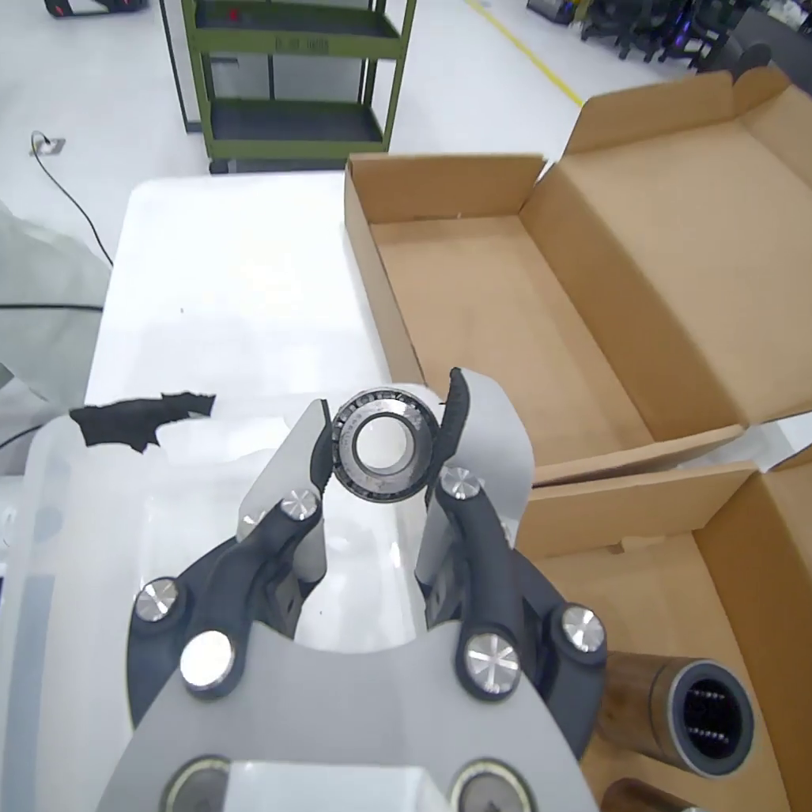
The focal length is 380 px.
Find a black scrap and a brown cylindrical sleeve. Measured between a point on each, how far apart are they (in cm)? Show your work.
Black scrap: pixel (144, 421), depth ≈ 17.9 cm
Brown cylindrical sleeve: pixel (697, 717), depth ≈ 16.0 cm
Gap in the image plane ≈ 30.2 cm
Depth gap = 17.9 - 16.0 = 1.9 cm
Total distance = √(gap in the image plane² + depth gap²) = √(30.2² + 1.9²) = 30.3 cm
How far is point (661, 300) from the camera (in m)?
0.279
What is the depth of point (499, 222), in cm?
40.4
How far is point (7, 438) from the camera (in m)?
0.809
